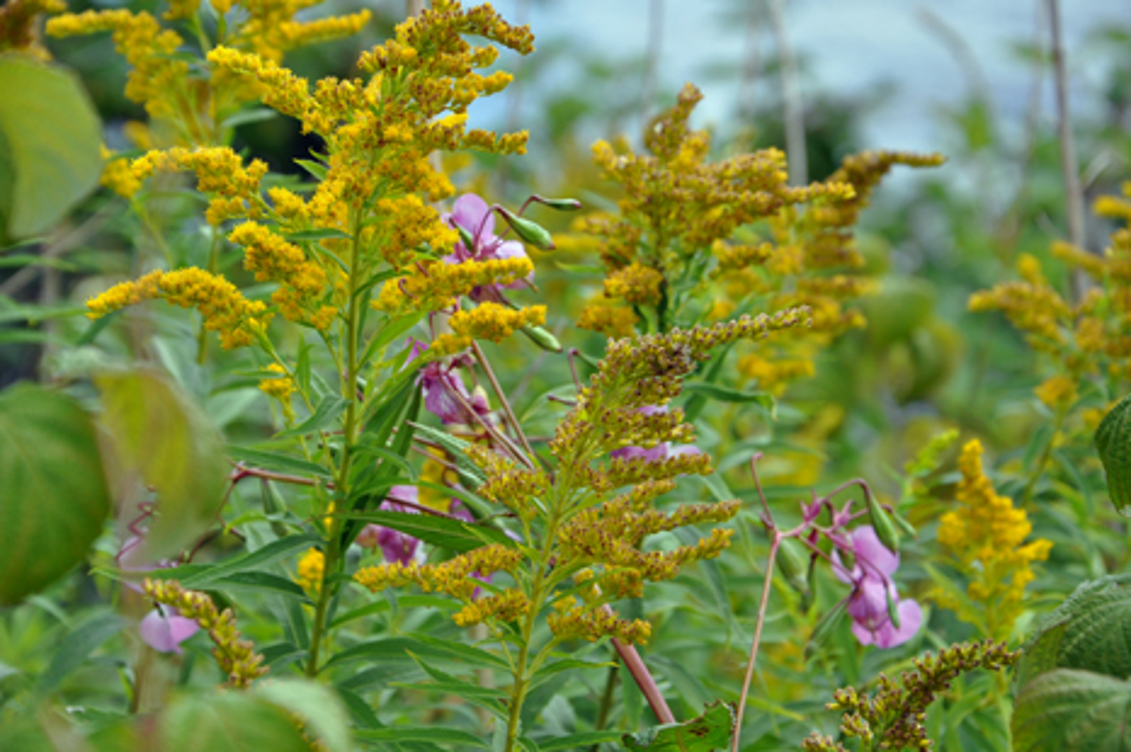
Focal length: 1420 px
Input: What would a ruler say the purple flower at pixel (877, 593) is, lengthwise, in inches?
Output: 1.7 inches
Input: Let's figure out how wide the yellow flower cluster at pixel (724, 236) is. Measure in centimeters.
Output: 9.9 centimeters
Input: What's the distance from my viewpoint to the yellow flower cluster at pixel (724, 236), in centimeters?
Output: 50.5 centimeters
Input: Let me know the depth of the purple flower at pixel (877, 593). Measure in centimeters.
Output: 49.3 centimeters
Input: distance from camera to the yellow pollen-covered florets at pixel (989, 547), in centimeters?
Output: 51.3 centimeters
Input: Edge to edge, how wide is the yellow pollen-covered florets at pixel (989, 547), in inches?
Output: 1.4 inches
